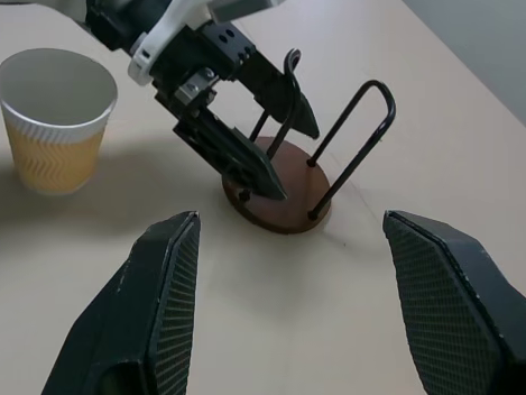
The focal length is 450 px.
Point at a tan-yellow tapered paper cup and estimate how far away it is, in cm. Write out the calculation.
Location: (56, 94)
Opposite edges: (56, 49), (56, 193)
Apparent size = 193 - 49 = 144 px
Real size ≈ 10.2 cm
Depth = focal length × real size / apparent size = 450 × 10.2 / 144 = 31.9 cm
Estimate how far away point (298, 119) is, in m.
0.35
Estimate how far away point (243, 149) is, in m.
0.30
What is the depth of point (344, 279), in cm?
38.0
